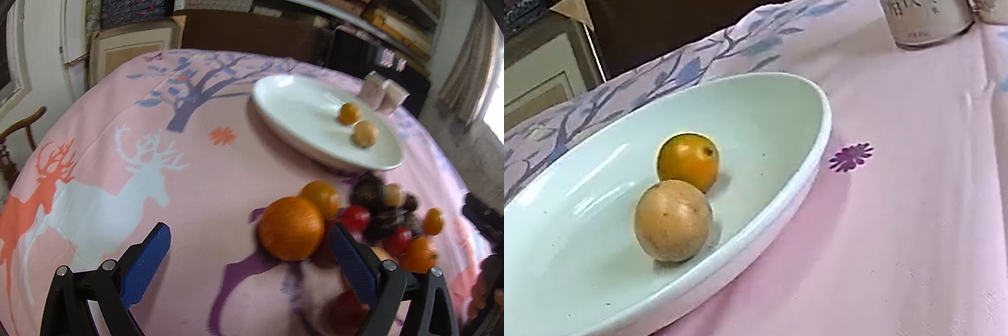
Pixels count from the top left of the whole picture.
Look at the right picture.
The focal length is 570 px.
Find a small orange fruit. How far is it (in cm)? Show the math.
Position in the image: (688, 158)
Opposite edges: (659, 150), (719, 169)
Apparent size = √((719 - 659)² + (169 - 150)²) = 63 px
Real size ≈ 3.6 cm
Distance from the camera = focal length · real size / apparent size = 570 · 3.6 / 63 = 32.6 cm
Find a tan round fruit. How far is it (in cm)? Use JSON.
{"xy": [671, 220], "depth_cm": 27.0}
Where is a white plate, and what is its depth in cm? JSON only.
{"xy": [549, 296], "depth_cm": 31.5}
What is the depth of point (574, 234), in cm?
36.4
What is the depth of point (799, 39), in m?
0.496
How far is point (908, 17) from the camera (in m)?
0.384
